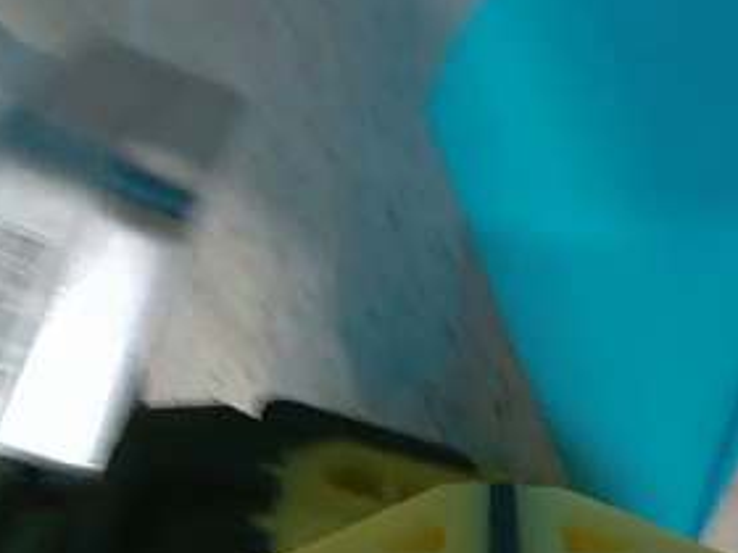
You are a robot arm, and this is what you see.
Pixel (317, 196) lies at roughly 8.7 inches from the camera.
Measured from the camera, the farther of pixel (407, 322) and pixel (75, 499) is pixel (407, 322).
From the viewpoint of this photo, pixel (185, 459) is 6.4 inches away.
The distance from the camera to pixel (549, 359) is 6.9 inches.
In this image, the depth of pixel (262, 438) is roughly 6.7 inches.
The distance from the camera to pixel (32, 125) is 4.5 inches.
